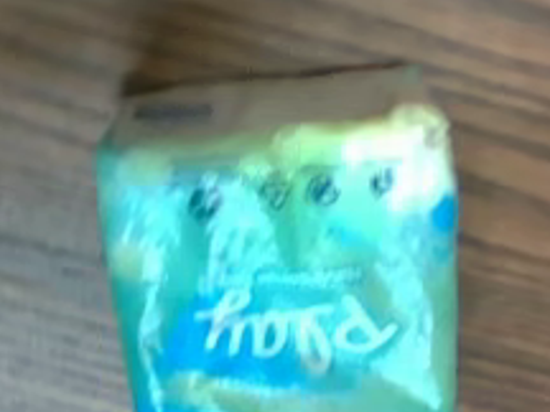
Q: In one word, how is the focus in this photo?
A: Blurry
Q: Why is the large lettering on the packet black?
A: The large lettering on the packet is white, not black.
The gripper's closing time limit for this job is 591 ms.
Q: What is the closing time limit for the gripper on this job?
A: The gripper's closing time limit is 591 ms.
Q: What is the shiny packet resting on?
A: A brown wood-grain surface
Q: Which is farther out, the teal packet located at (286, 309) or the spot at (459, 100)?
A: The spot at (459, 100).
